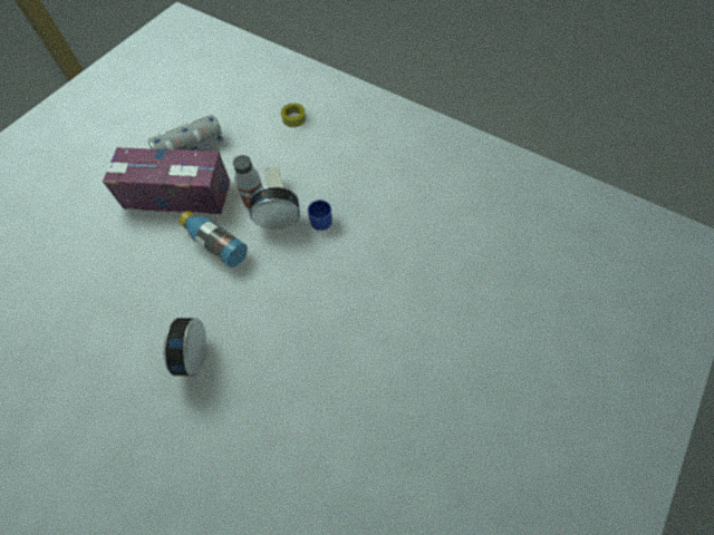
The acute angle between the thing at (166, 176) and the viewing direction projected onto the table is 84 deg.
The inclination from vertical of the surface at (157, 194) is 0 deg.
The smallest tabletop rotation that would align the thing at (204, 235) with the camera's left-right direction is 37 deg.
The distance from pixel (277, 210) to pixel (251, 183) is 6 centimetres.
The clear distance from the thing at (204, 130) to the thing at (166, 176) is 2 centimetres.
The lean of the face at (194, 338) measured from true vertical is 1 deg.
